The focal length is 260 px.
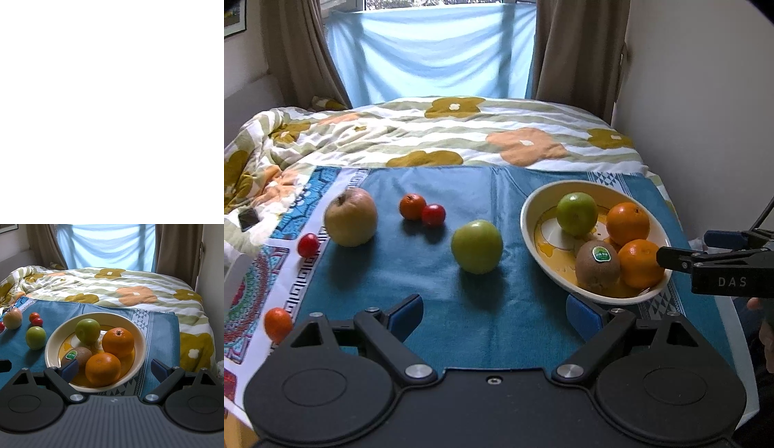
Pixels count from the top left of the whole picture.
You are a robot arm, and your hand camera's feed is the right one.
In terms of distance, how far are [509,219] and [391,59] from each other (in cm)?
152.6

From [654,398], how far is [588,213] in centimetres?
26.0

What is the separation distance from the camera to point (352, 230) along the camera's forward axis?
26.0 cm

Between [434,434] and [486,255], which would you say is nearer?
[434,434]

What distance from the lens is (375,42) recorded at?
1.089m

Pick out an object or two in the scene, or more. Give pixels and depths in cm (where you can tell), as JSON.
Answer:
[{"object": "loose green apple", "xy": [477, 247], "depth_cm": 25.0}, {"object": "bowl", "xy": [530, 224], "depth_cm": 30.3}, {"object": "blue cloth", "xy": [437, 276], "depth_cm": 27.1}, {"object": "small orange fruit", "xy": [278, 324]}]

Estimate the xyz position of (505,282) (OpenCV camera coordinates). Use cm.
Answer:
(1.1, 4.6, 26.7)

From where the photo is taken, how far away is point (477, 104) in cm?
109.6

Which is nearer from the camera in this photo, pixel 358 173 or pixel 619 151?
pixel 358 173

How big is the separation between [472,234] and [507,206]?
0.385 ft

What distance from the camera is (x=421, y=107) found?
1.097 metres

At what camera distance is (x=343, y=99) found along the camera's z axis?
129.4 centimetres

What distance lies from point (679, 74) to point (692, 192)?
505mm

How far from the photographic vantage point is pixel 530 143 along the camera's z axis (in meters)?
0.873

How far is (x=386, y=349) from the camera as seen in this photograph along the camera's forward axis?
7.1 cm

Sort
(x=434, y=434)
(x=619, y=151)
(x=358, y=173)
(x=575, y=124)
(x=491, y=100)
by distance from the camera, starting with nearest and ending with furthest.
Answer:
(x=434, y=434) < (x=358, y=173) < (x=619, y=151) < (x=575, y=124) < (x=491, y=100)

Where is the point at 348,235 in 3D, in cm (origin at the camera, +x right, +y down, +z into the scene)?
(-16.8, -0.5, 26.0)

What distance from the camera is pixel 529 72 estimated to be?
4.242 ft
